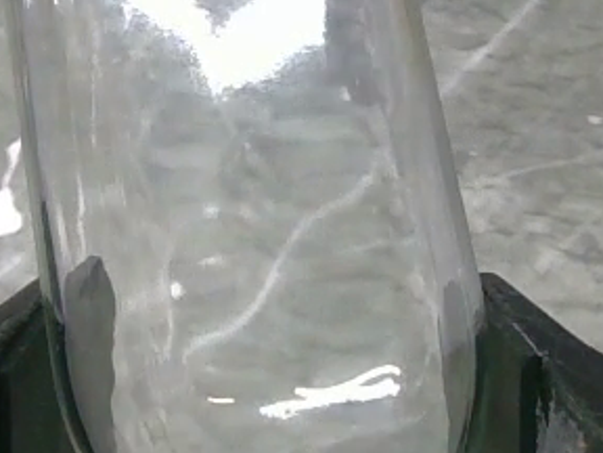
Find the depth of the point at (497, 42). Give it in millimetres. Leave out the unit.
350
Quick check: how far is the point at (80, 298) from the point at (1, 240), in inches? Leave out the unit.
10.2
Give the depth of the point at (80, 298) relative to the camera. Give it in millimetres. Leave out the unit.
129
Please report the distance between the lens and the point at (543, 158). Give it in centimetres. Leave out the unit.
34.7
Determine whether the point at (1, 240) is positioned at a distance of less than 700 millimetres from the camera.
yes
